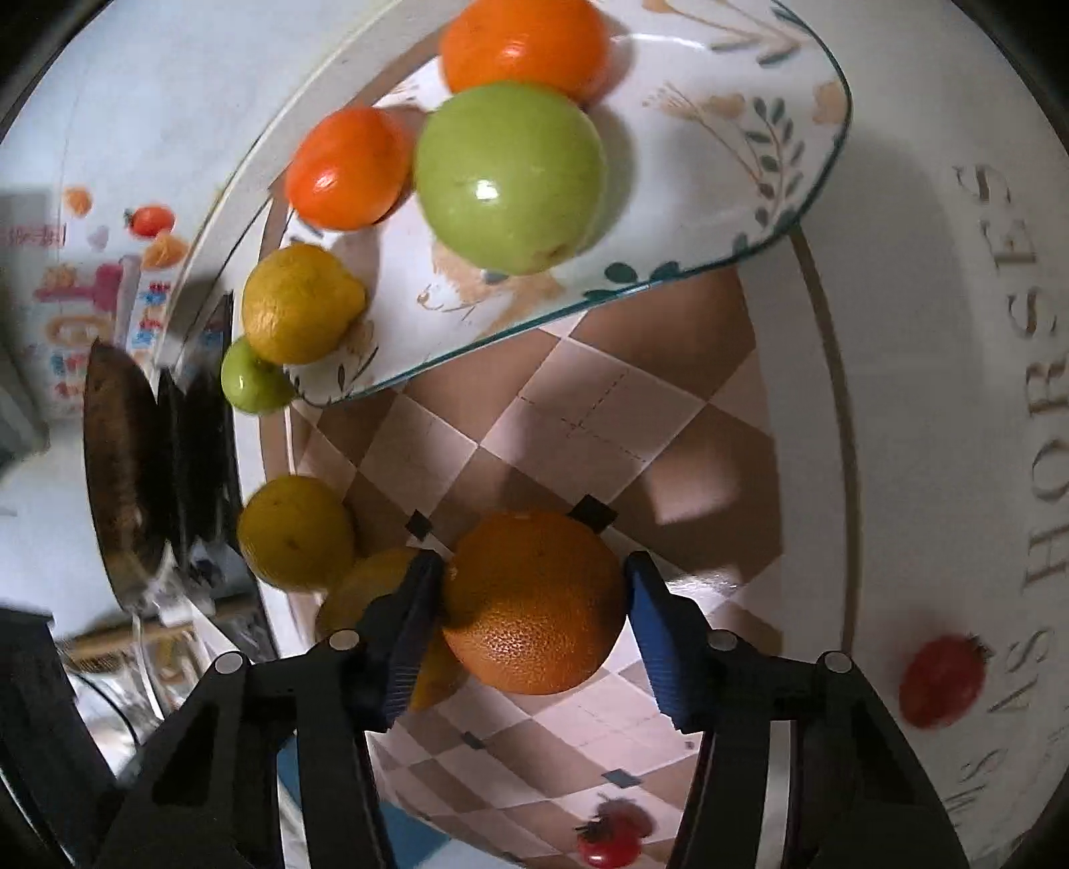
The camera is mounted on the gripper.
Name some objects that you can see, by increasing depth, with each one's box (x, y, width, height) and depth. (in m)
green apple: [414, 82, 193, 193], 0.080 m
yellow lemon: [241, 243, 126, 122], 0.142 m
yellow lemon: [237, 475, 119, 116], 0.163 m
green apple: [220, 336, 75, 79], 0.187 m

